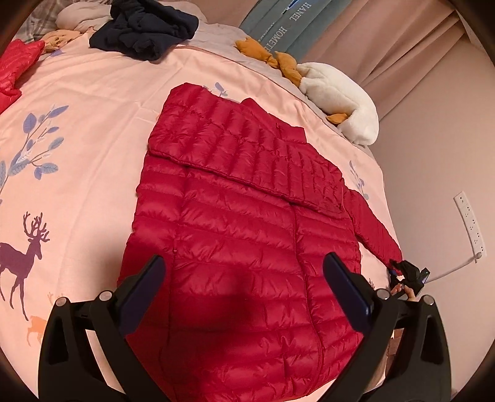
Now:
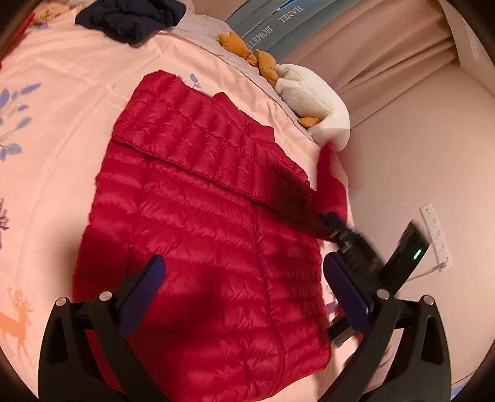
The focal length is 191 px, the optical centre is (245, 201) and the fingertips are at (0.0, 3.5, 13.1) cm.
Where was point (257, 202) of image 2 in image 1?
[295, 202]
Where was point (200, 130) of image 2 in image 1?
[233, 137]
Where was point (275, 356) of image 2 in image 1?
[315, 353]
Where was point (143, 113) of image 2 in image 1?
[176, 125]
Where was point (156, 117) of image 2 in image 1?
[189, 128]
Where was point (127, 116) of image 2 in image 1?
[161, 130]
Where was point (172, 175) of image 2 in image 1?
[211, 182]
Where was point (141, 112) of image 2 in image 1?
[174, 124]
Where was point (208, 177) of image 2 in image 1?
[246, 182]
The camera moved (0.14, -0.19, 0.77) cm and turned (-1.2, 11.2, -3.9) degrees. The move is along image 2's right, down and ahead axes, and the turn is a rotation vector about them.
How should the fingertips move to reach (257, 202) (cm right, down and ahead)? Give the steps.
Match in image 1: (295, 202)
Lens distortion: small
Corrected for the turn = (295, 202) rotated by (1.2, -11.2, 3.9) degrees = (257, 200)
Disparity in y = 200 - 202 = -2 px, too small to triangulate
Depth by eye ~ 29.8 cm
Right of the camera = (x - centre x) * depth / focal length = (257 - 245) * 29.8 / 191 = 1.9 cm
Down from the camera = (y - centre y) * depth / focal length = (202 - 201) * 29.8 / 191 = 0.2 cm
From the fingertips = (right, down, depth) - fingertips = (1.9, 0.2, 29.8) - (0.0, 3.5, 13.1) = (1.9, -3.3, 16.7) cm
Between the fingers? no
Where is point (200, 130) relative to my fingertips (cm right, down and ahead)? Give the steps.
Match in image 1: (233, 137)
Lens distortion: small
Corrected for the turn = (233, 137) rotated by (1.2, -11.2, 3.9) degrees = (199, 129)
Disparity in x = 199 - 200 = -1 px, too small to triangulate
Depth by eye ~ 26.6 cm
Right of the camera ~ -6.8 cm
Down from the camera ~ -10.5 cm
From the fingertips = (right, down, depth) - fingertips = (-6.8, -10.5, 26.6) - (0.0, 3.5, 13.1) = (-6.8, -14.0, 13.5) cm
Between the fingers? no
